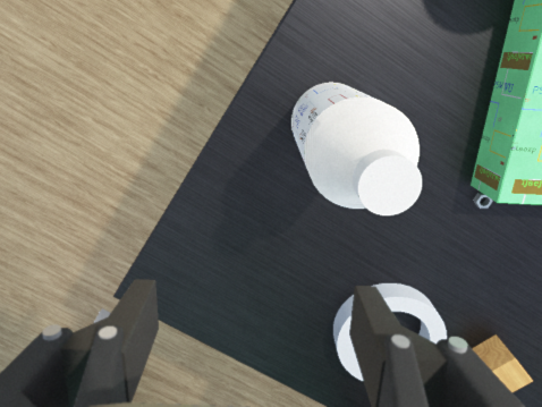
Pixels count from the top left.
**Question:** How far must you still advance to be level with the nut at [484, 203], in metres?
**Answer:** 0.240m in the pointing direction.

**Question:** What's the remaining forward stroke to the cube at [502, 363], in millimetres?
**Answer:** Approx. 209mm.

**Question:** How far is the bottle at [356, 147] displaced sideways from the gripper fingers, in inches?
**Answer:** Should be 2.1in to the right.

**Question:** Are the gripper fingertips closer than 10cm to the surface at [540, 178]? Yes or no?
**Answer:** No

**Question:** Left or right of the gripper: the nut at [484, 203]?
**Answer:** That's right.

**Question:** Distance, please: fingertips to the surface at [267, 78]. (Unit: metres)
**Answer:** 0.248m away.

